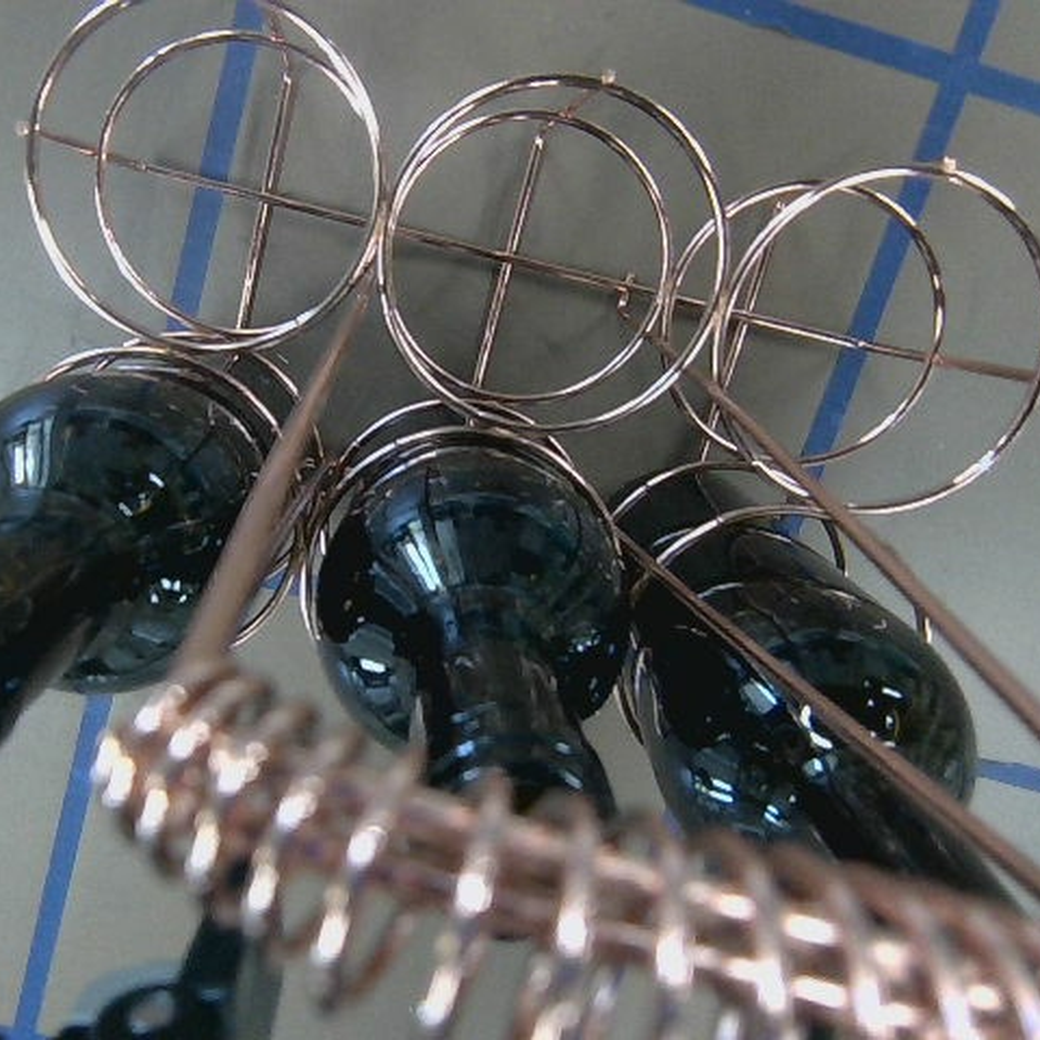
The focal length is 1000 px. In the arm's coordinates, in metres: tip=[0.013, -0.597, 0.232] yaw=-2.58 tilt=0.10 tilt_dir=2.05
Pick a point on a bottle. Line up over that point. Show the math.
Bottle: pixel (89, 497)
Going straight down, the gripper lands at: (451, 556)
Error right in the image ≈ -0.073 m
Error up in the image ≈ 0.057 m
Image right, in the arm's axes = (cos(yaw), sin(yaw)) = (cos(-2.58), sin(-2.58)) = (-0.846, -0.533)
Image up, in the arm's axes = (-sin(yaw), cos(yaw)) = (0.533, -0.846)
Move = error right · image right + error up · image up = -0.073 · (-0.846, -0.533) + 0.057 · (0.533, -0.846) = (0.092, -0.009) m
Goal = tip + move = (0.013, -0.597) + (0.092, -0.009) = (0.105, -0.606) m
Length of the move = √(0.092² + (-0.009)²) = 0.092 m
Lined up to begin with (within 0.02 m)? 0.092 ≥ 0.02, so no
